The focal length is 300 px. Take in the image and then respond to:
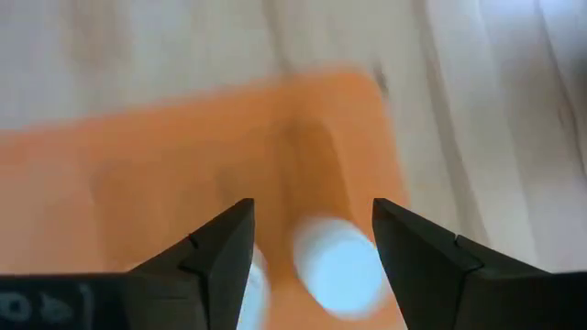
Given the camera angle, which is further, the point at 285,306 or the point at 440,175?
the point at 440,175

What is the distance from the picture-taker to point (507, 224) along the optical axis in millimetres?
227

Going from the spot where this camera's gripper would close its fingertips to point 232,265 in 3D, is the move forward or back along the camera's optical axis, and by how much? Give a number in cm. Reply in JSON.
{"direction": "back", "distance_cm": 2.9}

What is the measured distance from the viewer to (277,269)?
0.662 feet

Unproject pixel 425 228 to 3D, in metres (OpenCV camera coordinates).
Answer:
(0.035, 0.017, 0.077)

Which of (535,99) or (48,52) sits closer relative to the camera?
(48,52)

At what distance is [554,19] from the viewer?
0.805 feet

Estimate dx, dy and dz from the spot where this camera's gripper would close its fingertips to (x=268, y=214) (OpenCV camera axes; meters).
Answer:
(-0.026, 0.015, 0.094)

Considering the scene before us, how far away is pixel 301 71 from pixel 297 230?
112 millimetres

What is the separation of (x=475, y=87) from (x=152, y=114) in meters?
0.24

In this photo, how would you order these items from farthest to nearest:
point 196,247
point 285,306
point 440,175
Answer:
point 440,175 > point 285,306 > point 196,247

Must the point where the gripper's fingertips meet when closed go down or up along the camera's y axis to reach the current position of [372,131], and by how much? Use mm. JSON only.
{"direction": "up", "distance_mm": 42}

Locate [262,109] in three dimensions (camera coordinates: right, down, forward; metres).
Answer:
(-0.020, -0.038, 0.209)

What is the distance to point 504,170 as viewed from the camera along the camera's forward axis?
0.23 metres

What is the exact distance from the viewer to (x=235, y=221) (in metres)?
0.09

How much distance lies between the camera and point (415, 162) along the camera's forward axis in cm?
22.5

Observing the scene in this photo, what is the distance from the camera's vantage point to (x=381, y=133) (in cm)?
21.8

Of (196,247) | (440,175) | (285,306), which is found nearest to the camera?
(196,247)

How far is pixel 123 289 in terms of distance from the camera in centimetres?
3.8

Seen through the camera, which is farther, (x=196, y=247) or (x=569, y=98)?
(x=569, y=98)

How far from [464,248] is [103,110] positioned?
224 millimetres

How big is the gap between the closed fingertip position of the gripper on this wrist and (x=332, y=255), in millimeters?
39

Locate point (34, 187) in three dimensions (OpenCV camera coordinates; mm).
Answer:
(-169, 15, 195)

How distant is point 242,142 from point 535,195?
0.23 meters

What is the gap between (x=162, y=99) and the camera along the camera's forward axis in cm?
20.9

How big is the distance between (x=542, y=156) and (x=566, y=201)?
3.9 centimetres

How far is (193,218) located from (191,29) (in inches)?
5.29
